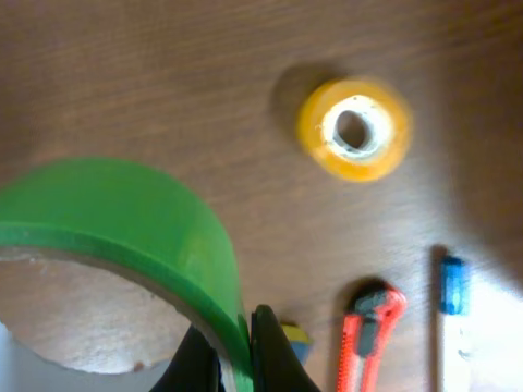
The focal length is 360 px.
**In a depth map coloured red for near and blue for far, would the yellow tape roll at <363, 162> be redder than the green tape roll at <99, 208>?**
No.

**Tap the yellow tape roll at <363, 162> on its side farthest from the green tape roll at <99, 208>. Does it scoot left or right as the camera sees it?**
Left.

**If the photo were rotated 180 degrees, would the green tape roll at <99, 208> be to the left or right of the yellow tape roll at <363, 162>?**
Right.

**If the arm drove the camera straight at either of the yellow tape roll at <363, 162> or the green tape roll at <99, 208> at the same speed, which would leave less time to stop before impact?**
The green tape roll.

